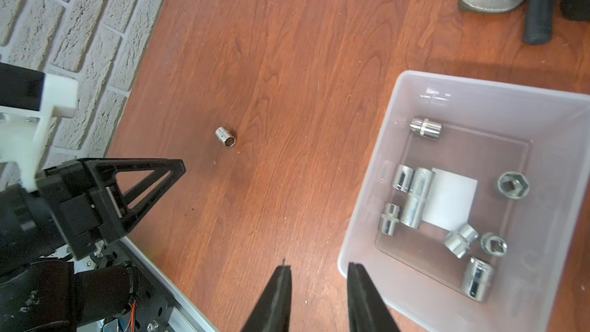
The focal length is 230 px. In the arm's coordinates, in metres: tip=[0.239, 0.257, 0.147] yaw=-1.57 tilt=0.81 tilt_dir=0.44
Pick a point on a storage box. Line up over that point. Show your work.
Storage box: at (589, 101)
Where the gripper would land: (383, 242)
Error right in the picture ≈ 0.126 m
Error up in the picture ≈ 0.080 m
Picture right, in the arm's axes = (cos(yaw), sin(yaw)) = (cos(-1.57), sin(-1.57)) = (0.001, -1.000)
Picture up, in the arm's axes = (-sin(yaw), cos(yaw)) = (1.000, 0.001)
Move = error right * picture right + error up * picture up = 0.126 * (0.001, -1.000) + 0.080 * (1.000, 0.001) = (0.080, -0.126) m
Goal = tip + move = (0.239, 0.257) + (0.080, -0.126) = (0.319, 0.131) m
Length of the move = sqrt(0.080^2 + (-0.126)^2) = 0.149 m
Lined up before the move (within 0.02 m)? 0.149 >= 0.02, so no
